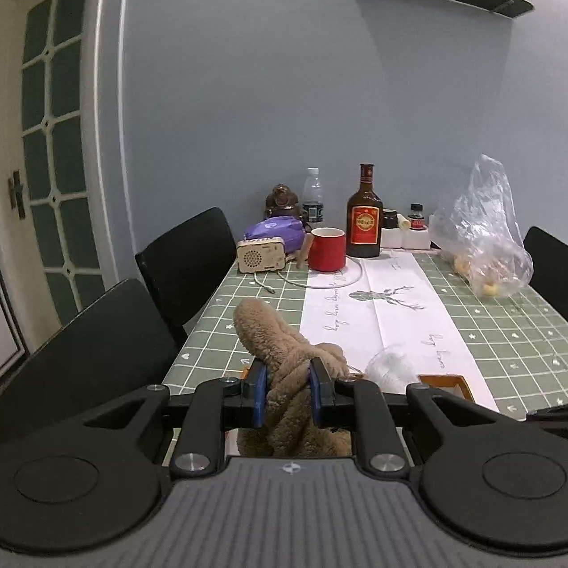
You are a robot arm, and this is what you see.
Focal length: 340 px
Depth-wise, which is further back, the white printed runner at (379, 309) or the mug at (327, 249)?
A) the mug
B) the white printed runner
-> A
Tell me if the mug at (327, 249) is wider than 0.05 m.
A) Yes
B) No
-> A
